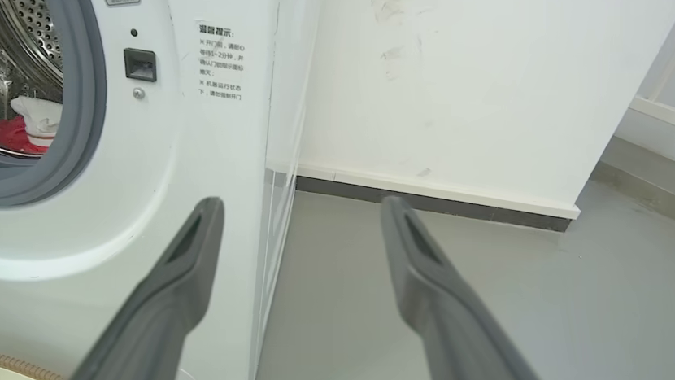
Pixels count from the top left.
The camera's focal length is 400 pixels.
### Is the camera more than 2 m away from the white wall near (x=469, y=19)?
No.

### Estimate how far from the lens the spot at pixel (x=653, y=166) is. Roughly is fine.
132 cm.

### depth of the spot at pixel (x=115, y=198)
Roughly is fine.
35 cm.

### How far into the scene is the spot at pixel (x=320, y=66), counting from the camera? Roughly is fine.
84 cm.

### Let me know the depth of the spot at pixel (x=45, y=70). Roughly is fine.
68 cm.

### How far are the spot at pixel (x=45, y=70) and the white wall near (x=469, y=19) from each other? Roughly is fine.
81 cm.

